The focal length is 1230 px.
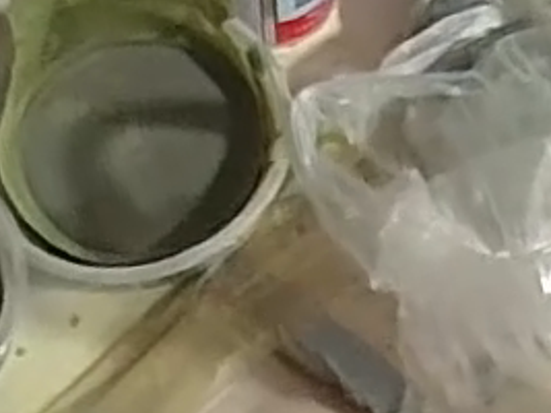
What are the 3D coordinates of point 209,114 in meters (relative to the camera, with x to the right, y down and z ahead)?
(-0.029, -0.040, 0.536)

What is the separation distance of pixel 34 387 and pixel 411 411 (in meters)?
0.165

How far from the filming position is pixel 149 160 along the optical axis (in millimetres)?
526

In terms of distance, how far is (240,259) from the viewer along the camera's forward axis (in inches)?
21.12

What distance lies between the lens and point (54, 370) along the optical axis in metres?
0.529

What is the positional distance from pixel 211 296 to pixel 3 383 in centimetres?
9.7

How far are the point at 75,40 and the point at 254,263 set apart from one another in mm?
124

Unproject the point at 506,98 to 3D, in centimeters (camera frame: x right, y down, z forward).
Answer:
(9.5, -4.5, 51.3)

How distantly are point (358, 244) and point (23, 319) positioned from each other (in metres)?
0.179

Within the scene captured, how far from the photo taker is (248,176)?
0.526 m

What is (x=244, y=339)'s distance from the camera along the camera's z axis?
19.96 inches

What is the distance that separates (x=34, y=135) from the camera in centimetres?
53.0

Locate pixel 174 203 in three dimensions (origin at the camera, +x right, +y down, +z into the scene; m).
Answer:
(-0.043, -0.001, 0.521)

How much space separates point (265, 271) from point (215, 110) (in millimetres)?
73

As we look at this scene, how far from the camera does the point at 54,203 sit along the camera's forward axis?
51.7 cm

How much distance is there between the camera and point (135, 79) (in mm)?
542

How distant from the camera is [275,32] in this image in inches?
22.95
